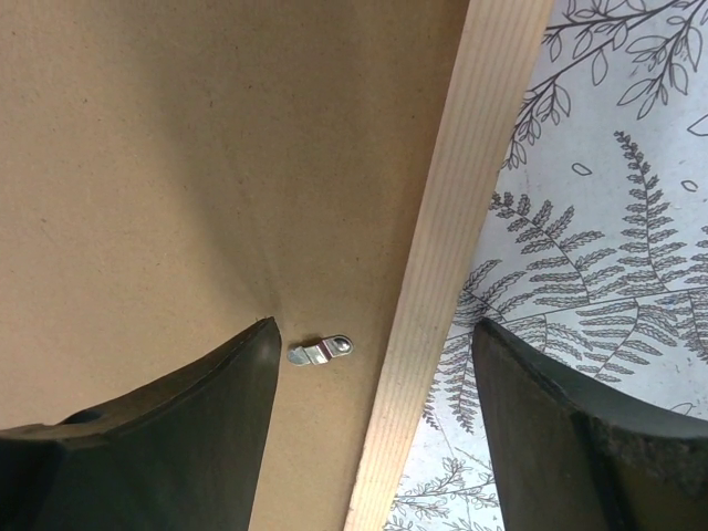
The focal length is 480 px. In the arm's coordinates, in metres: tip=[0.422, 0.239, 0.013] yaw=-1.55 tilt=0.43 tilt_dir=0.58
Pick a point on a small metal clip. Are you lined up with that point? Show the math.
Small metal clip: pixel (312, 354)
Where the gripper would land: (376, 326)
Gap right in the picture ≈ -0.021 m
Gap up in the picture ≈ -0.015 m
Picture right, in the arm's axes = (cos(yaw), sin(yaw)) = (cos(-1.55), sin(-1.55)) = (0.021, -1.000)
Picture up, in the arm's axes = (-sin(yaw), cos(yaw)) = (1.000, 0.021)
Move = gap right × picture right + gap up × picture up = -0.021 × (0.021, -1.000) + (-0.015) × (1.000, 0.021) = (-0.015, 0.021) m
Target = tip + move = (0.422, 0.239) + (-0.015, 0.021) = (0.407, 0.260) m
Distance to move = √((-0.015)² + 0.021²) = 0.026 m
Lined up (within 0.02 m)? 0.026 ≥ 0.02, so no
